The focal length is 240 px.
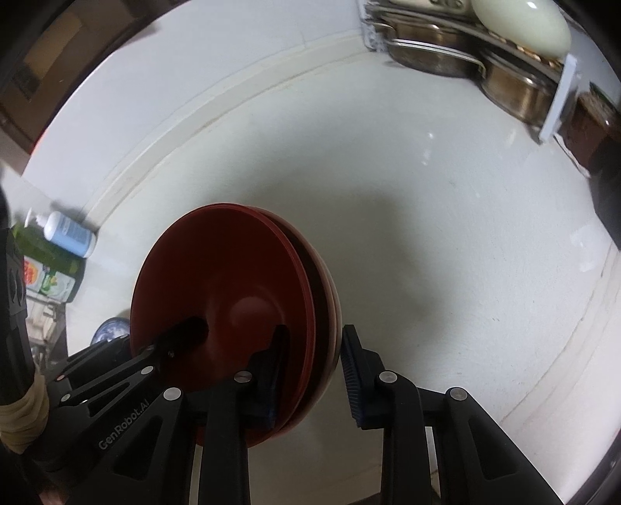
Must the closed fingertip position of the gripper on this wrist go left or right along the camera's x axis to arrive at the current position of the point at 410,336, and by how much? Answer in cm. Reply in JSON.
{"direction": "right", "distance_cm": 7.3}

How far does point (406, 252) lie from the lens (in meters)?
0.191

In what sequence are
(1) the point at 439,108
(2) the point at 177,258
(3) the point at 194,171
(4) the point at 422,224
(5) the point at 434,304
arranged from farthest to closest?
(3) the point at 194,171 → (1) the point at 439,108 → (4) the point at 422,224 → (5) the point at 434,304 → (2) the point at 177,258

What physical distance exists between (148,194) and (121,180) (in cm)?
9.4

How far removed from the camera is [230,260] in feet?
0.475

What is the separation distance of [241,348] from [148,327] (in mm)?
64

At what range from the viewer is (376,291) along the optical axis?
187 mm

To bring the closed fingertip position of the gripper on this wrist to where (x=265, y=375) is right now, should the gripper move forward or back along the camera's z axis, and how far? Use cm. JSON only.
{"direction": "back", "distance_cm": 4.9}

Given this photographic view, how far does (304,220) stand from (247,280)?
0.322ft

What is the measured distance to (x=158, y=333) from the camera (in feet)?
0.423

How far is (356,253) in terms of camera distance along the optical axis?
20.2cm

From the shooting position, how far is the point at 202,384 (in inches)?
5.15

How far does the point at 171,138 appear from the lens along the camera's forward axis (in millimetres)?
328

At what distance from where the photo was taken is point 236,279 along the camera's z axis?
15.1cm

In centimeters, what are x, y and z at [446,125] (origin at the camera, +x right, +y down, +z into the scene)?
(16.8, -17.9, 23.0)

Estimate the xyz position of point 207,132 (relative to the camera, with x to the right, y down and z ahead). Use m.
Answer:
(-0.183, -0.232, 0.338)

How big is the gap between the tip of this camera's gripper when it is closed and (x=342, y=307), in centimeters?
6.4

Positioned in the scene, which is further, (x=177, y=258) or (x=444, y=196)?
(x=444, y=196)

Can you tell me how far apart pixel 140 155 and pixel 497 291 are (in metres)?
0.545

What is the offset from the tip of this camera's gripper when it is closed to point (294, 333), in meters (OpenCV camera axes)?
(-0.012, 0.001, 0.003)

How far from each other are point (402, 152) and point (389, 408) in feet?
0.811

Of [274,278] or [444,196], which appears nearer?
[274,278]

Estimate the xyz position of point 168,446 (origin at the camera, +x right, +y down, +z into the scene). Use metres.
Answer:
(-0.038, 0.047, 0.041)

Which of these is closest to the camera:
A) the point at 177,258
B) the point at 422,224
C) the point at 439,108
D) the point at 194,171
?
the point at 177,258

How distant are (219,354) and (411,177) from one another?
23.0cm

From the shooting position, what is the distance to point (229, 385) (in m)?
0.071

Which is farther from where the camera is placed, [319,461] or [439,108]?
[439,108]
